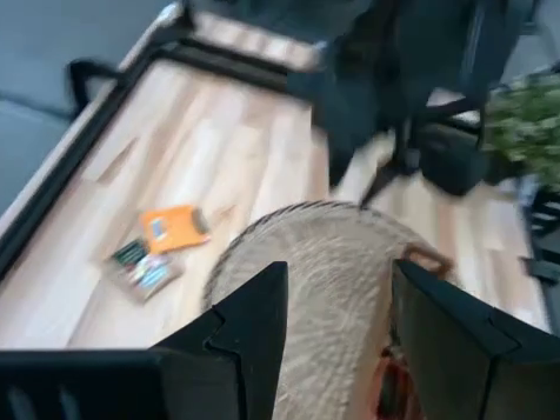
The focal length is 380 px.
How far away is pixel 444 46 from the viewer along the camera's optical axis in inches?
8.67

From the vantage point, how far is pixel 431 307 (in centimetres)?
7.6

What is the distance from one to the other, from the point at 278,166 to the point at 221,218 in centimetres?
14.1

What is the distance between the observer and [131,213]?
53.1 cm

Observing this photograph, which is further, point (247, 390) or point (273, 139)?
point (273, 139)

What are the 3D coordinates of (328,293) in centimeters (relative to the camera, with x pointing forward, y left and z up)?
(51.0, -6.6, -11.3)

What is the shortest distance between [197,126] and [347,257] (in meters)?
0.33

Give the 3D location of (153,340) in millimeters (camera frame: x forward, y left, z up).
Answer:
(440, 143, -148)

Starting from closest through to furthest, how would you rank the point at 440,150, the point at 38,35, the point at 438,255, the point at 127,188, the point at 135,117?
the point at 440,150, the point at 438,255, the point at 127,188, the point at 135,117, the point at 38,35

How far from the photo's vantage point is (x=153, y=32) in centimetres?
74.4

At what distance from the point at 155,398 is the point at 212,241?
0.50m

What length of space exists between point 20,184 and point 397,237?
1465 mm

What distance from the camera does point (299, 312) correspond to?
19.19 inches

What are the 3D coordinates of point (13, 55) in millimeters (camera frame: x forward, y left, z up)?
(1882, 1252, 726)

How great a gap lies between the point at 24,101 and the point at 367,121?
1920mm

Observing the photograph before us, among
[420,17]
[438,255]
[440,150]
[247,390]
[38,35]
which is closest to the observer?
[247,390]

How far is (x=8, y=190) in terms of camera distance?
1464mm

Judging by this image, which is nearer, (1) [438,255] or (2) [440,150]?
(2) [440,150]

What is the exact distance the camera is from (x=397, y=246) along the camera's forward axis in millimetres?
576

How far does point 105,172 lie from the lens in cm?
56.4

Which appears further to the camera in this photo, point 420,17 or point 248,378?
point 420,17

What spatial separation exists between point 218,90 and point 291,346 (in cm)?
48.3

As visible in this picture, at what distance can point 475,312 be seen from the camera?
70 millimetres
